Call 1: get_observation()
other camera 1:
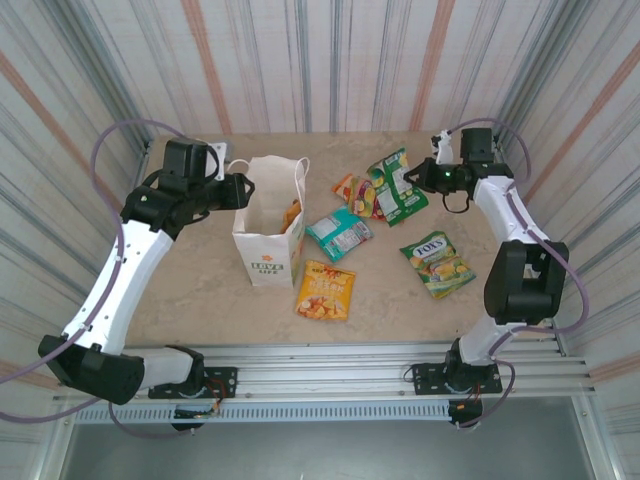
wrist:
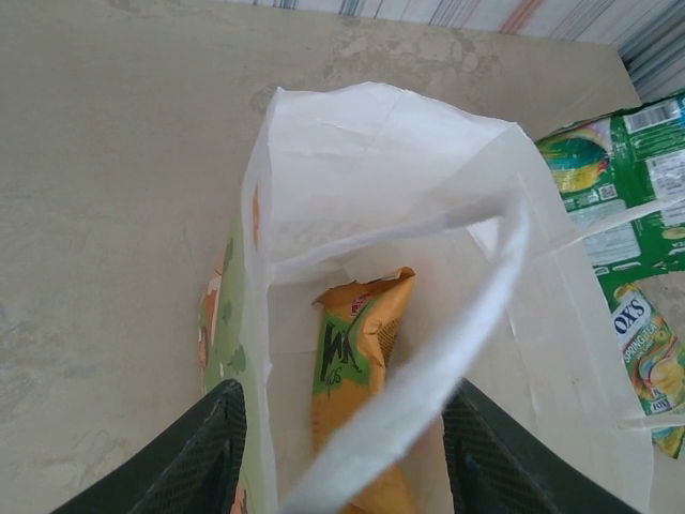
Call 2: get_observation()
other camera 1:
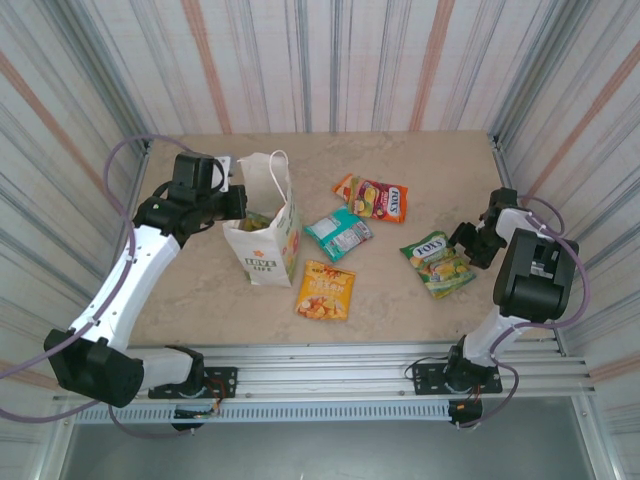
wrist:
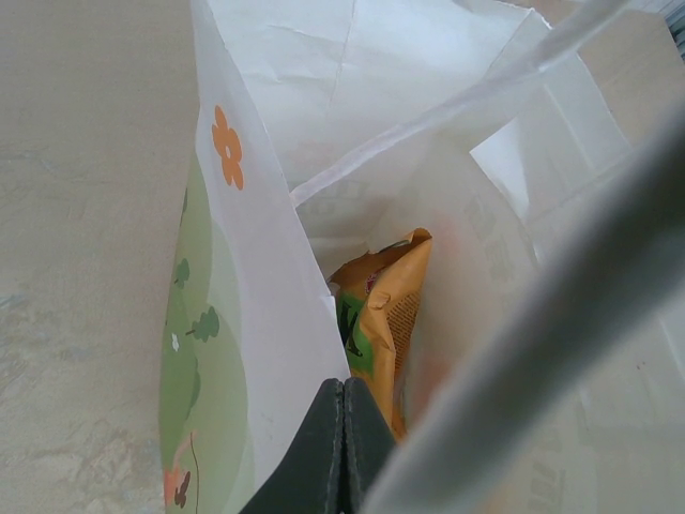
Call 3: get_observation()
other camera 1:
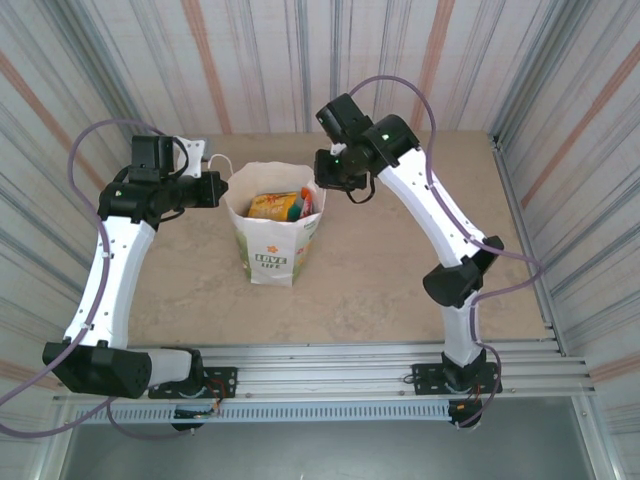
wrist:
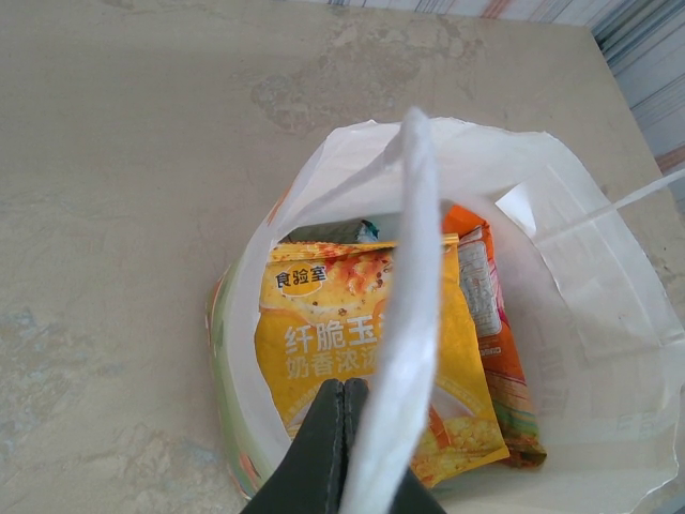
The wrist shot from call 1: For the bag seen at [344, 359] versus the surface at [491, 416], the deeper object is the bag seen at [344, 359].
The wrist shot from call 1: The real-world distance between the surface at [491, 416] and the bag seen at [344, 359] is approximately 21.9 centimetres.
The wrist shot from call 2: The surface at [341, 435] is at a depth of 6.7 centimetres.
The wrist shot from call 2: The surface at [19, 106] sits 32.8 centimetres from the camera.
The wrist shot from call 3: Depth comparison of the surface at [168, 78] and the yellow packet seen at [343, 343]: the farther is the surface at [168, 78].
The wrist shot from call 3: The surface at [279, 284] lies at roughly 25.6 centimetres from the camera.
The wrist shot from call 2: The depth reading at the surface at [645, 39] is 63.3 centimetres.
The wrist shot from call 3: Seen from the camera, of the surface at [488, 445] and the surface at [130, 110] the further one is the surface at [130, 110].
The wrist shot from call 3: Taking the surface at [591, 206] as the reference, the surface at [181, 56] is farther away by 21.7 centimetres.
